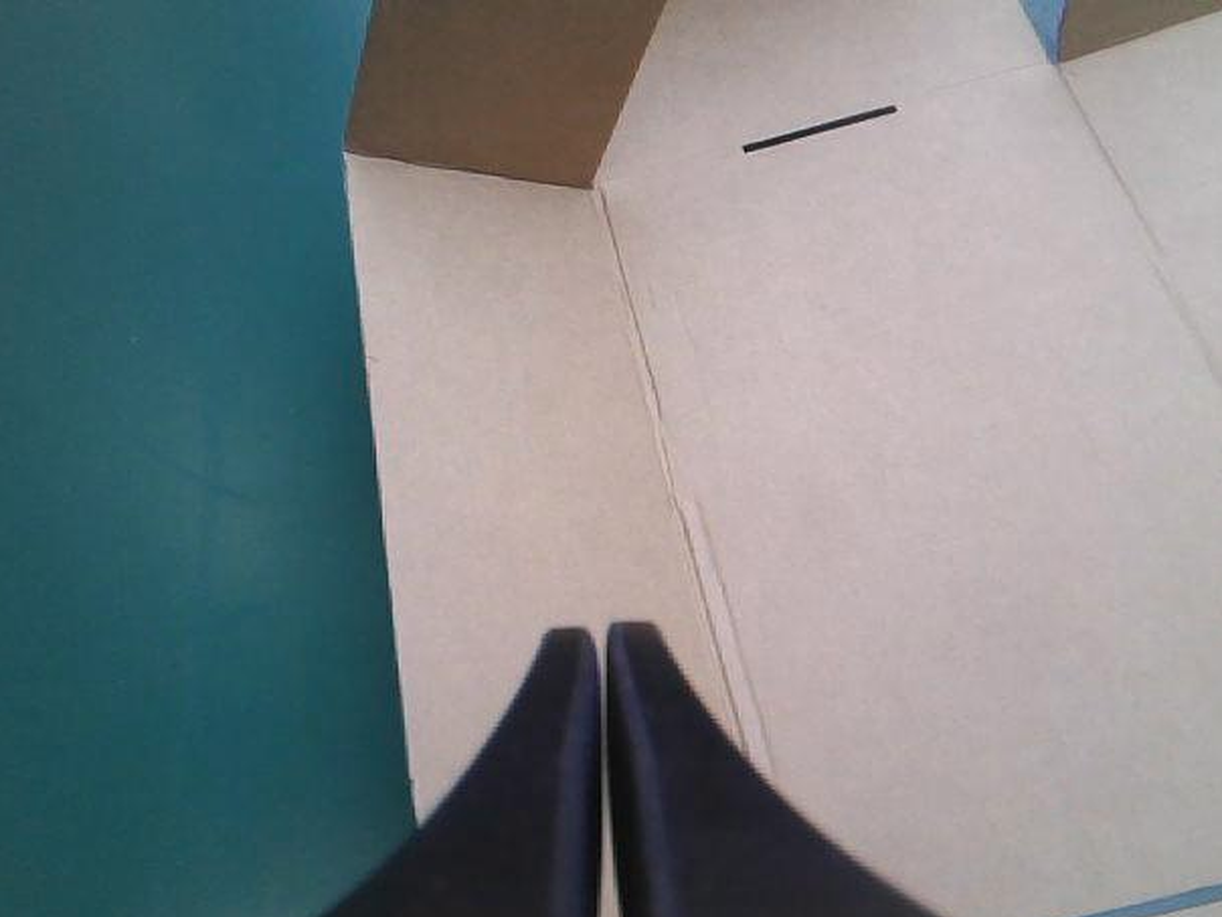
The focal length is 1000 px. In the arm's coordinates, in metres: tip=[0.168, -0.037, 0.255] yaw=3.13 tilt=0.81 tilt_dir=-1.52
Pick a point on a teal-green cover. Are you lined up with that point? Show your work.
Teal-green cover: pixel (181, 774)
Where the gripper would land if it went straight down: (646, 828)
Error right in the image: about -0.151 m
Error up in the image: about 0.022 m
Image right, in the arm's axes = (cos(yaw), sin(yaw)) = (cos(3.13), sin(3.13)) = (-1.000, 0.012)
Image up, in the arm's axes = (-sin(yaw), cos(yaw)) = (-0.012, -1.000)
Move = error right * image right + error up * image up = -0.151 * (-1.000, 0.012) + 0.022 * (-0.012, -1.000) = (0.151, -0.024) m
New position = tip + move = (0.168, -0.037) + (0.151, -0.024) = (0.319, -0.061) m
Length of the move = sqrt(0.151^2 + (-0.024)^2) = 0.153 m
Lined up (within 0.02 m)? 0.153 >= 0.02, so no
